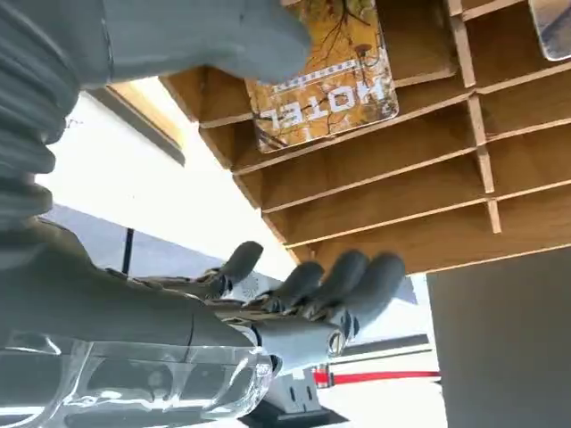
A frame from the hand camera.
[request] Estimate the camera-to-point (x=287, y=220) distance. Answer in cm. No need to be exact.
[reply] ~19cm
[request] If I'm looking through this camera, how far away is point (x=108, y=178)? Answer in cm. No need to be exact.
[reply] ~30cm
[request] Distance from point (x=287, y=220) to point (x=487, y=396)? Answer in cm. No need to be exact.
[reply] ~17cm
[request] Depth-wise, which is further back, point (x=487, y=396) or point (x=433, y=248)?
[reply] point (x=487, y=396)
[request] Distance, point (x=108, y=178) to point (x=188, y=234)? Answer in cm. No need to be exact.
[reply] ~16cm
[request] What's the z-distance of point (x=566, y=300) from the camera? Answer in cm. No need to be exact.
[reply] ~23cm
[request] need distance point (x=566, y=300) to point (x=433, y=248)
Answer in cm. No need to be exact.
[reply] ~12cm
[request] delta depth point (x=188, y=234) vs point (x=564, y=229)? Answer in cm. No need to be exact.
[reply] ~29cm
